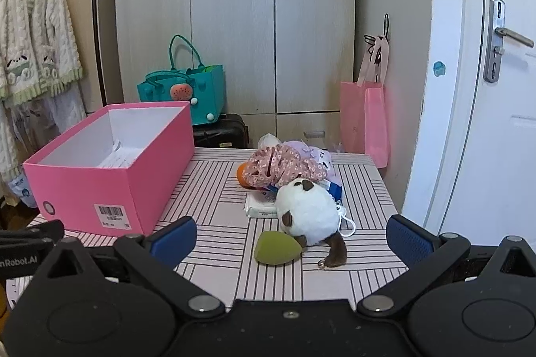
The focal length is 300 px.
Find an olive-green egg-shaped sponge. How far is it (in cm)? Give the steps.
Location: (275, 247)
Endpoints: (255, 247), (302, 250)
Span in pixels = sqrt((302 - 255)^2 + (250 - 247)^2) = 47 px
Real span ≈ 5.5 cm
Distance from the camera = focal length * real span / span in pixels = 300 * 5.5 / 47 = 35.1 cm
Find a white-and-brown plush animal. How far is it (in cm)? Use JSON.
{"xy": [307, 215], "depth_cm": 33.6}
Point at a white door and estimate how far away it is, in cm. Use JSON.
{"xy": [530, 77], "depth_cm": 60.5}
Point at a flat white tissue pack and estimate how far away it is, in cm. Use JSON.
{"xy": [259, 206], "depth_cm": 40.8}
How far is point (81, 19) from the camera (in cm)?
108.4
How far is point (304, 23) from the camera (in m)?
1.17
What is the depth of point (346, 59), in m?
1.26
